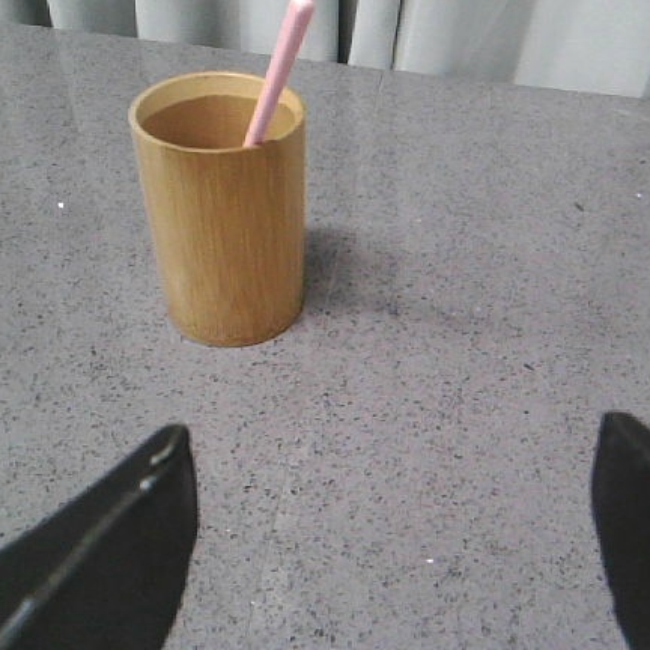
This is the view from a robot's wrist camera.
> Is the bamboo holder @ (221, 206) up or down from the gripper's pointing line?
down
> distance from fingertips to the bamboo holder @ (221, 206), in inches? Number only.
9.9
